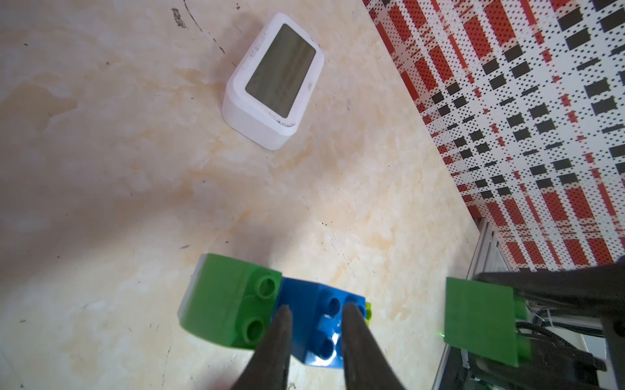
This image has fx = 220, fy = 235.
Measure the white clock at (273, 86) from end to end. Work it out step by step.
Physical span ≈ 14.0 cm
Edges: (243, 134), (308, 34)
Span in pixels = √((308 - 243)² + (134 - 34)²) = 119 px
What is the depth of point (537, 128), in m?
0.407
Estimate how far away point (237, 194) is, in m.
0.226
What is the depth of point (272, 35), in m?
0.236
